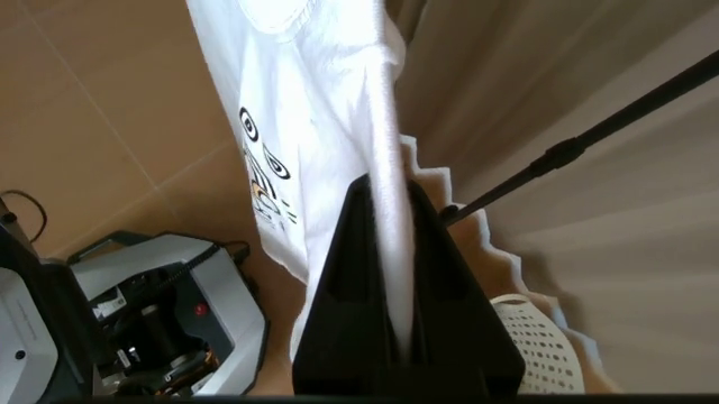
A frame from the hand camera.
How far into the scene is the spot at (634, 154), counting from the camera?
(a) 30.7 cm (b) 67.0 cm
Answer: (b) 67.0 cm
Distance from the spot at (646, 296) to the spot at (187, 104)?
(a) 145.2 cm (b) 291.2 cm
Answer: (a) 145.2 cm
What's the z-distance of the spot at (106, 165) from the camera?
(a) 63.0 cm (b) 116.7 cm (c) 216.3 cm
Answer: (b) 116.7 cm
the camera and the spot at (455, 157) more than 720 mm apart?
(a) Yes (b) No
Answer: (a) Yes
